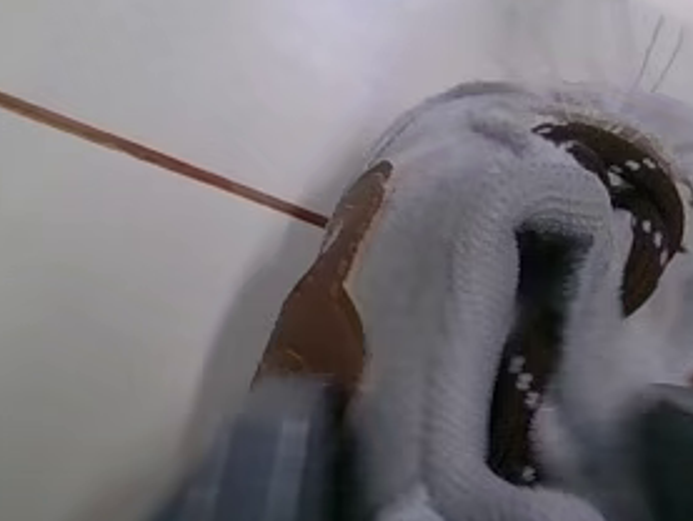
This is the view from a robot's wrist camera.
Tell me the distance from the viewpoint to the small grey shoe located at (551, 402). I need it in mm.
Depth: 89 millimeters.
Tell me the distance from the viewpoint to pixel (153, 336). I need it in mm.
Close to 141 millimeters.
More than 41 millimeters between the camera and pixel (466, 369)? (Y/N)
Y.
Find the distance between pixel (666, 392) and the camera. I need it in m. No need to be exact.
Roughly 0.09 meters from the viewpoint.
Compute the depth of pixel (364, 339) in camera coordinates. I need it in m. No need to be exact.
Pixel (364, 339) sits about 0.09 meters away.
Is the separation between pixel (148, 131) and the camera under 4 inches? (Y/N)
N.
